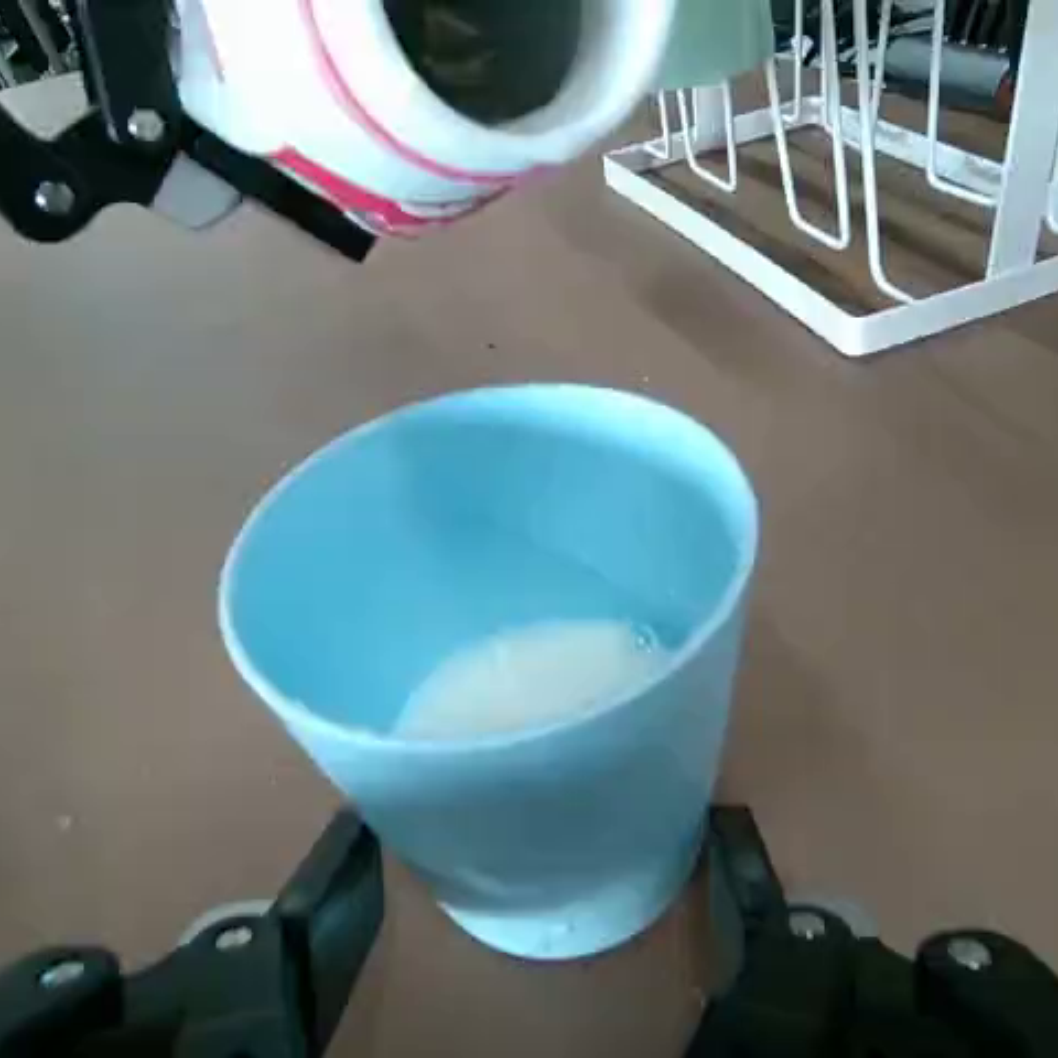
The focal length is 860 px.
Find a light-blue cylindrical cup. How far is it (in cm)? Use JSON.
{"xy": [470, 516], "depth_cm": 16.0}
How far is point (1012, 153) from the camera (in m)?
0.269
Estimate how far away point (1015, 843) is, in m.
0.162
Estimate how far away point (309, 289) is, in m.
0.407
